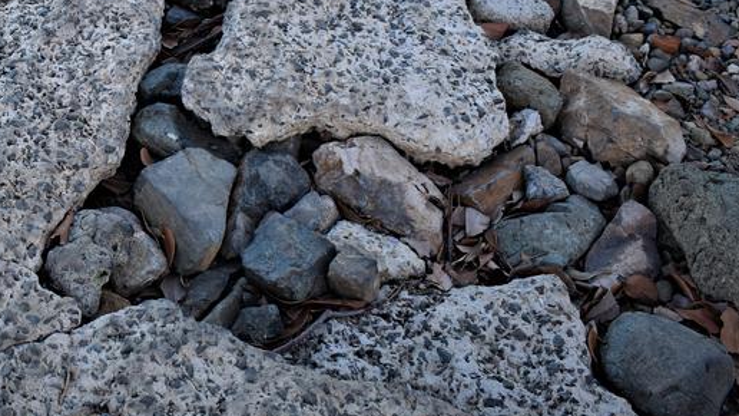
| the dark gray stone seen at (668, 370) len | 0.12 m. |
